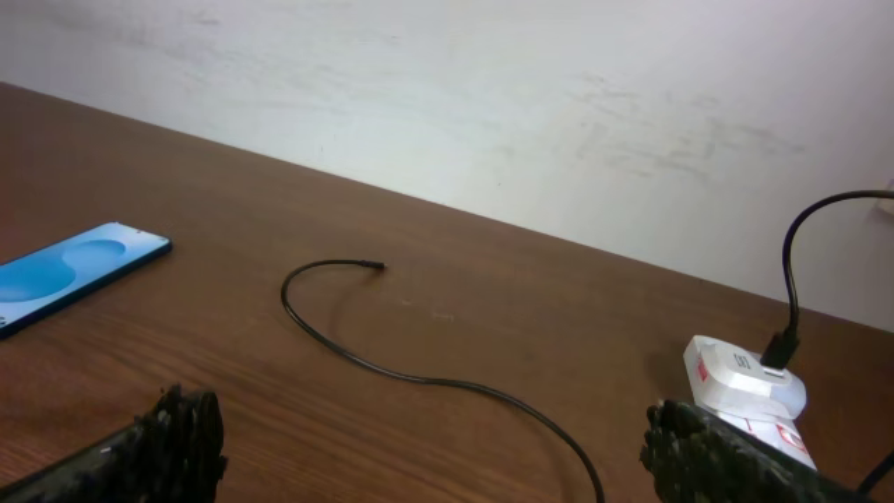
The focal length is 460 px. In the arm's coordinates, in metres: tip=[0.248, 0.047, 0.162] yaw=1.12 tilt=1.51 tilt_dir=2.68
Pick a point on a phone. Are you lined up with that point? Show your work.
Phone: pixel (50, 277)
Going straight down, the gripper lands: below the picture
Offset right in the picture ≈ -0.292 m
Offset up in the picture ≈ 0.236 m
Picture right, in the arm's axes = (cos(yaw), sin(yaw)) = (cos(1.12), sin(1.12)) = (0.436, 0.900)
Picture up, in the arm's axes = (-sin(yaw), cos(yaw)) = (-0.900, 0.436)
Move = offset right · picture right + offset up · picture up = -0.292 · (0.436, 0.900) + 0.236 · (-0.900, 0.436) = (-0.340, -0.160) m
New position = tip + move = (0.248, 0.047) + (-0.340, -0.160) = (-0.092, -0.113) m
Length of the move = √((-0.340)² + (-0.160)²) = 0.376 m
Lined up (within 0.02 m)? 0.376 ≥ 0.02, so no
